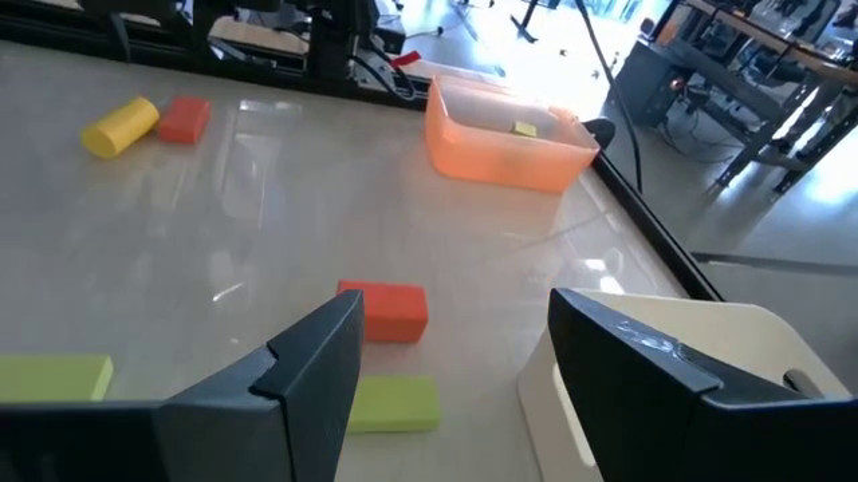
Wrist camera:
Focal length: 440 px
If someone looked at this image through the back of the sheet, on which side of the yellow block @ column 121, row 127 would they see the light green block @ column 394, row 407, right or left?
A) left B) right
A
Is a right pan the correct fix for the yellow block @ column 121, row 127 being off-centre?
A) yes B) no
B
